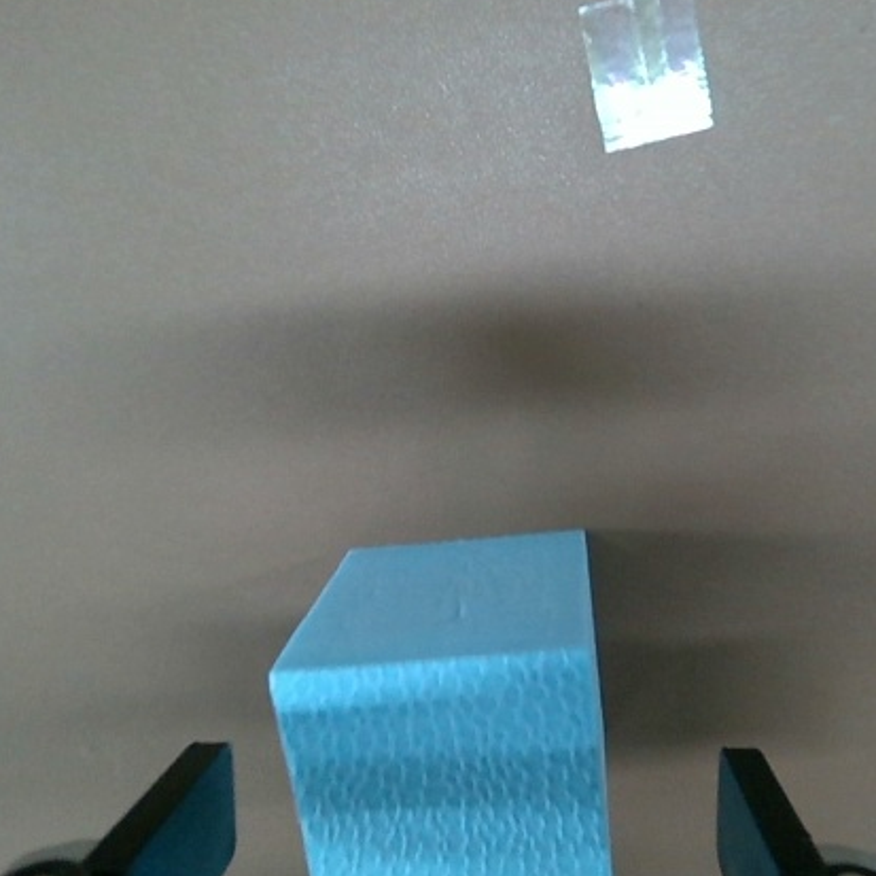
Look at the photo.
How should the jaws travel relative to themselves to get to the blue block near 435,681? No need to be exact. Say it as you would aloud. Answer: left by one centimetre / up by two centimetres / back by one centimetre
